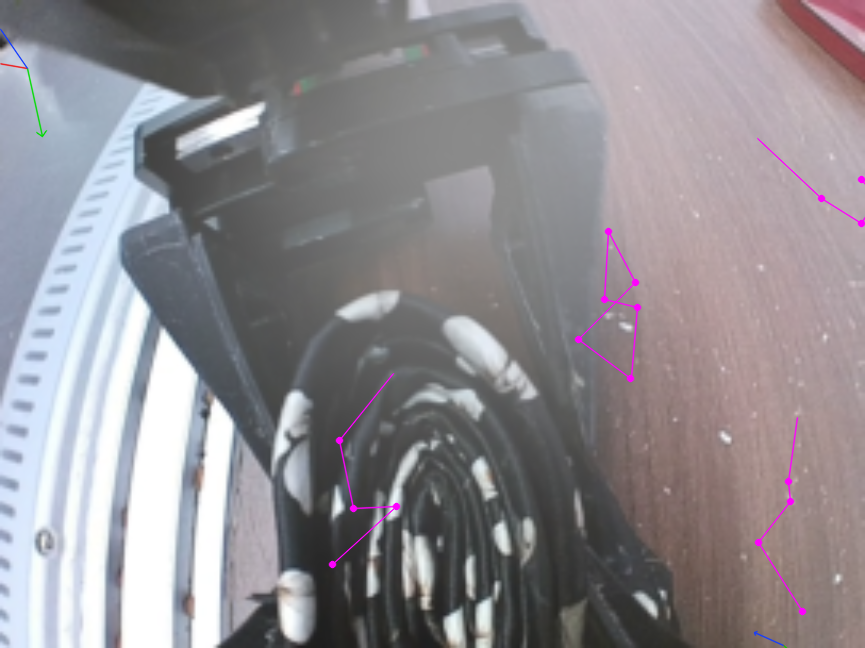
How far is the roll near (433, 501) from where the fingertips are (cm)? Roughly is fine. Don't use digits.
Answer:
Two centimetres
